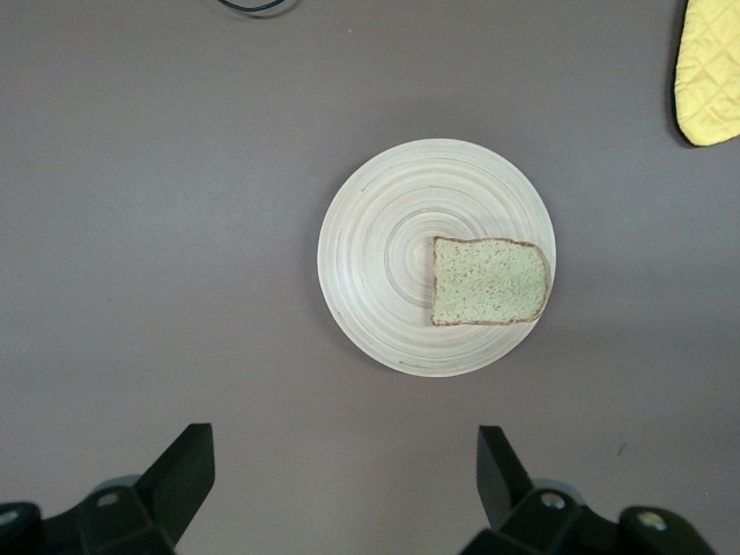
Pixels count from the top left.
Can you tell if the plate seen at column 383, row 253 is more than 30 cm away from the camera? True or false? true
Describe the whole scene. A slice of bread lies on a round, pale plate with a ringed pattern, set on a plain grey surface. Part of a yellow quilted item shows at the top right, and a bit of dark cable is at the top edge. Two black gripper fingers reach in from the bottom.
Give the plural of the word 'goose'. Geese
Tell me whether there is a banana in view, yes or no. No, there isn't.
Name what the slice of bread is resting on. A round, pale plate
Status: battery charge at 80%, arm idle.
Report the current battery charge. 80%
